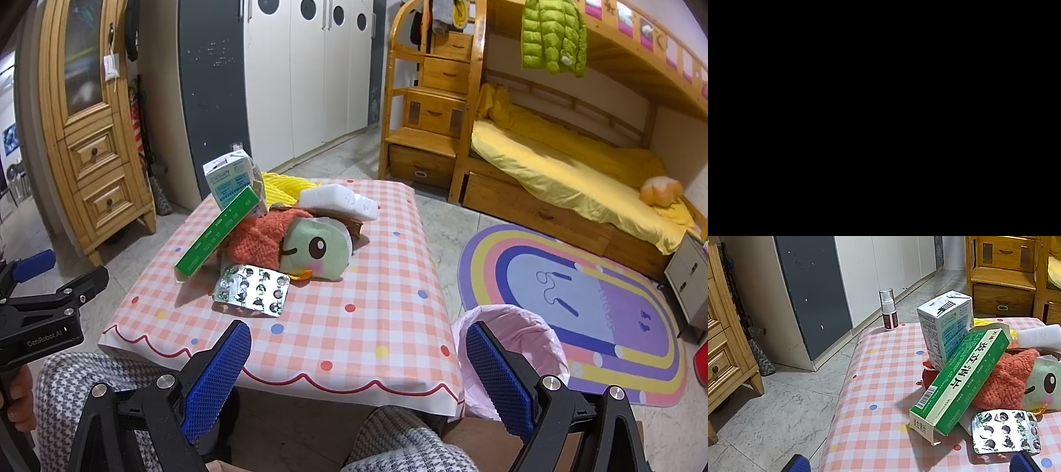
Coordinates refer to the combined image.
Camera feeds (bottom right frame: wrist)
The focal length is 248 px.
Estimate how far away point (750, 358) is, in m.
1.026
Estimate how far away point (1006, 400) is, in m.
0.296
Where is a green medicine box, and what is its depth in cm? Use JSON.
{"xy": [956, 382], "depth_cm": 27.2}
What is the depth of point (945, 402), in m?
0.265
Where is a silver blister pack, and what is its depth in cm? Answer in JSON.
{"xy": [1005, 433], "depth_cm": 27.8}
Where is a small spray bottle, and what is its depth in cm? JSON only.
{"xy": [887, 314], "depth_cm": 55.3}
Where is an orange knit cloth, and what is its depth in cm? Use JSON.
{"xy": [1007, 379], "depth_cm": 29.2}
